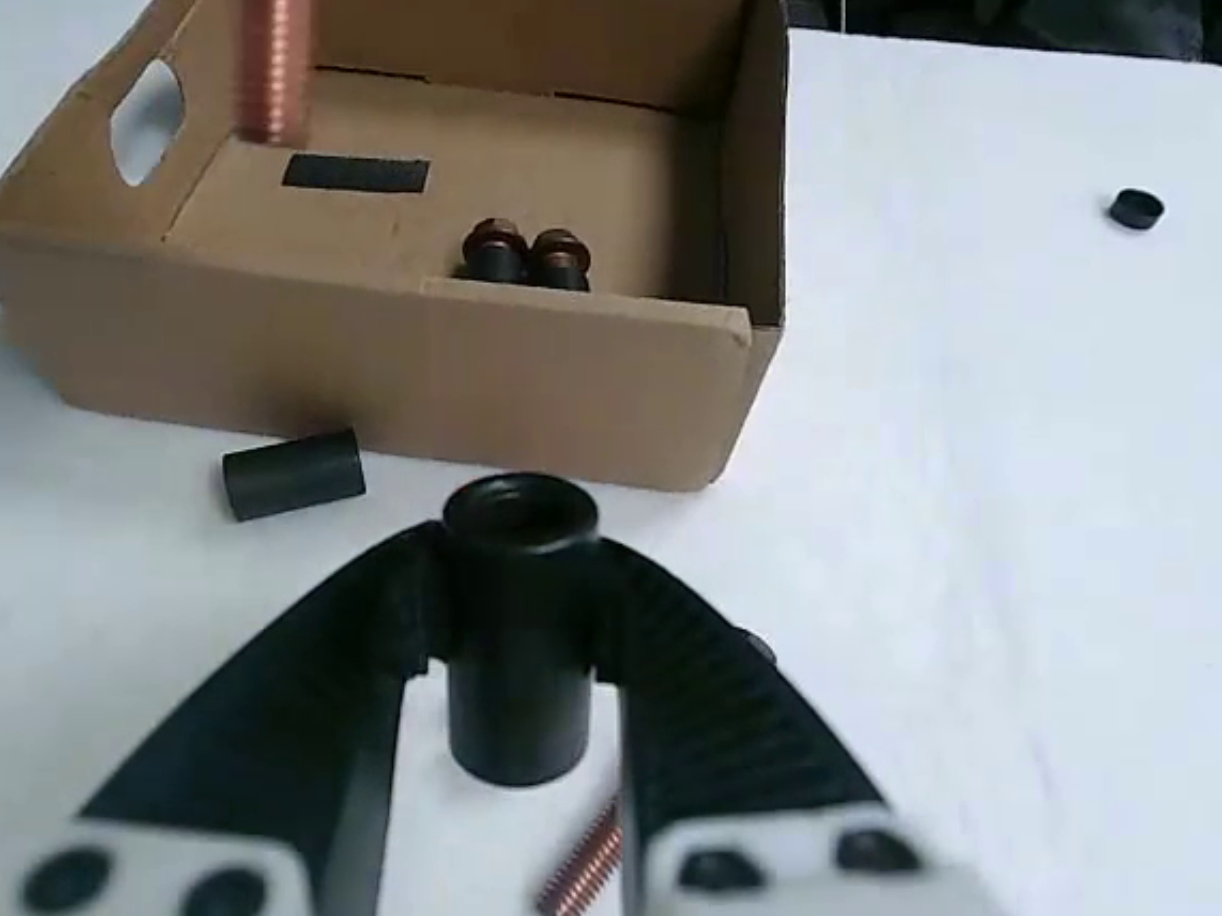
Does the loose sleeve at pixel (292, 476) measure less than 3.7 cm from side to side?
yep
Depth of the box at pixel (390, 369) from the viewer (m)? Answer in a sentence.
The box at pixel (390, 369) appears at a camera distance of 0.236 m.
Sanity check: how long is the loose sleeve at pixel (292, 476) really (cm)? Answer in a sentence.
The physical length of the loose sleeve at pixel (292, 476) comes to roughly 3.3 cm.
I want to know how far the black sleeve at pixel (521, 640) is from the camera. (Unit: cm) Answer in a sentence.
In this image, the depth of the black sleeve at pixel (521, 640) is roughly 12.3 cm.
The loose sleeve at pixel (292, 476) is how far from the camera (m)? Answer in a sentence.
From the viewpoint of this photo, the loose sleeve at pixel (292, 476) is 0.243 m away.
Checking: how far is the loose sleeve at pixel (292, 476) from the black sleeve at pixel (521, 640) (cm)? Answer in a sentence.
The distance separating the loose sleeve at pixel (292, 476) and the black sleeve at pixel (521, 640) is roughly 13.5 cm.
